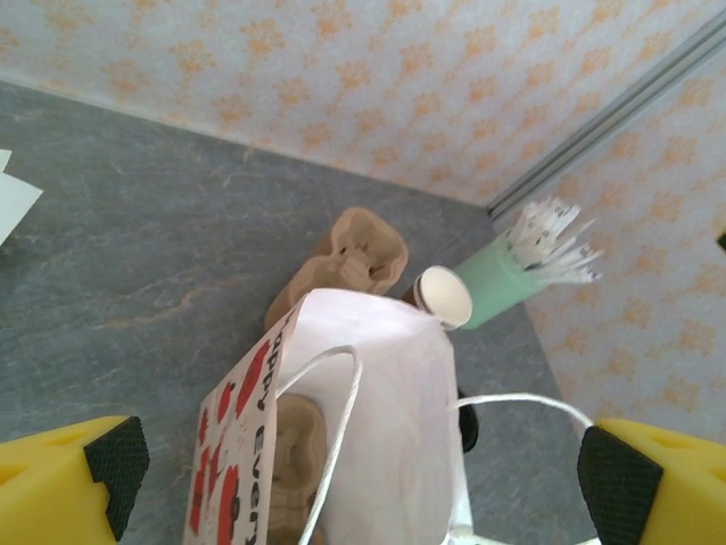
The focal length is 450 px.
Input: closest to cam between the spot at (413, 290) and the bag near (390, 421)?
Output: bag near (390, 421)
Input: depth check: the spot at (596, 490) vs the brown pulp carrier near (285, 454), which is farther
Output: brown pulp carrier near (285, 454)
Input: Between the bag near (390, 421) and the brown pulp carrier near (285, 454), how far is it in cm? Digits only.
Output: 15.6
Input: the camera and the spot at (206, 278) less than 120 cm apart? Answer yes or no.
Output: yes
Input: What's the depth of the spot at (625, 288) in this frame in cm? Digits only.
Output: 80.2
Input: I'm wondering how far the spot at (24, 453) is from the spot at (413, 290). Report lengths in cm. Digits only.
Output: 53.9
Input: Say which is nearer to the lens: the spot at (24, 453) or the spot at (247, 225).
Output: spot at (24, 453)
